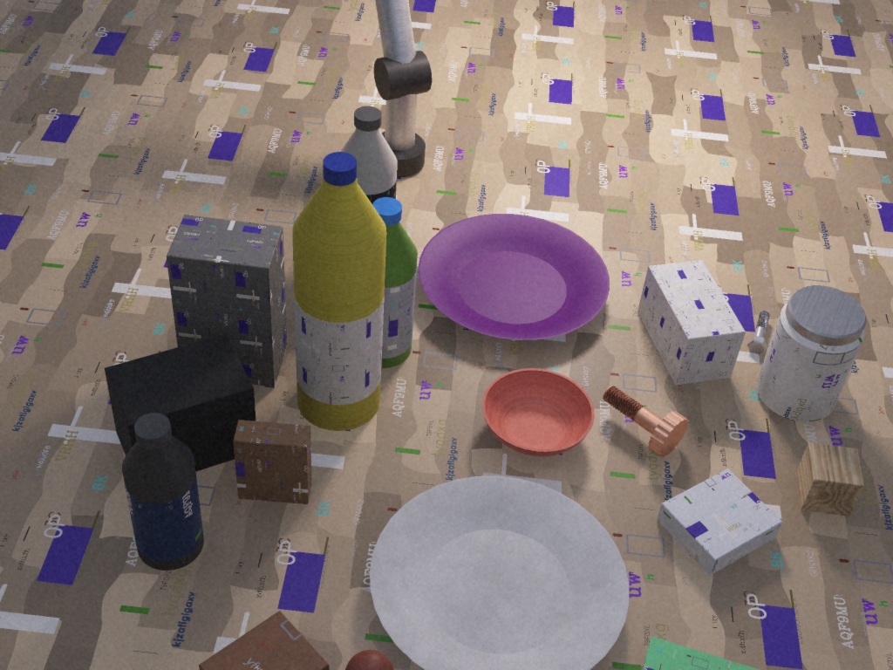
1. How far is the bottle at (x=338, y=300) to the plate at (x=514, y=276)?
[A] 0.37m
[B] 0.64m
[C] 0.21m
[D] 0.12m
[A]
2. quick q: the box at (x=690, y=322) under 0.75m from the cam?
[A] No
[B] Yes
[A]
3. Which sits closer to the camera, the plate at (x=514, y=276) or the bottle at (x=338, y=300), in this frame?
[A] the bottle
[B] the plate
[A]
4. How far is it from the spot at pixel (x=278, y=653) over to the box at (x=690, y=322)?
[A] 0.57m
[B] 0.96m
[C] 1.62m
[A]
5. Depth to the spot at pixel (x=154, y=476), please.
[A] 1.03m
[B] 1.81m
[A]
